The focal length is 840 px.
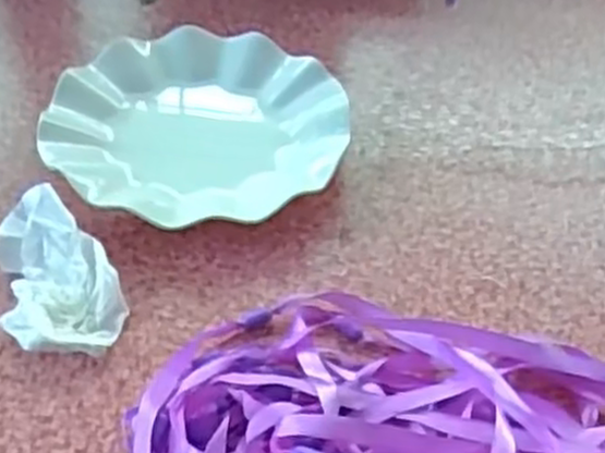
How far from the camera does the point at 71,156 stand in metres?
0.498

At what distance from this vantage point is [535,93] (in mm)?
603

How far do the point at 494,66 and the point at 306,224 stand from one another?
221mm

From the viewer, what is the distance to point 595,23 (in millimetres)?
675

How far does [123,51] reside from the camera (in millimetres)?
568

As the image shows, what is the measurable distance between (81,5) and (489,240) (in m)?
0.358

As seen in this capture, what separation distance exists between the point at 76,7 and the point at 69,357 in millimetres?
322

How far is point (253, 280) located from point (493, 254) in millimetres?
141

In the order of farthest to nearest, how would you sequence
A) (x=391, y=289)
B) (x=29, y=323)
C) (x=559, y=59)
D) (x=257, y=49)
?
1. (x=559, y=59)
2. (x=257, y=49)
3. (x=391, y=289)
4. (x=29, y=323)

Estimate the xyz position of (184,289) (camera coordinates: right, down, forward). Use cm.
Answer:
(-6.3, 3.4, 45.7)

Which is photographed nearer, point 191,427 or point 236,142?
point 191,427

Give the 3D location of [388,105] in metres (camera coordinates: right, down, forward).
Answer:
(0.060, -0.084, 0.584)

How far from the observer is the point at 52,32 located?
613 mm

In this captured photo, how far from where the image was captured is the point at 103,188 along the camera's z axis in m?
0.483

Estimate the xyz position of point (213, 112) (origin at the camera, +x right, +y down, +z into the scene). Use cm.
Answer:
(-5.7, -7.3, 54.5)

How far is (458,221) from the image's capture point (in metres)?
0.507

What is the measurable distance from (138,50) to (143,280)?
0.610 feet

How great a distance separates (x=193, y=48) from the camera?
0.576 metres

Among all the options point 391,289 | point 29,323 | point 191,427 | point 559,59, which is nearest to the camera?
point 191,427

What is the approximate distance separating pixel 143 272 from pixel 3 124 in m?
0.157

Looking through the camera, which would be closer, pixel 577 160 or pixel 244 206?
pixel 244 206

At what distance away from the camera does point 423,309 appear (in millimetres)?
456
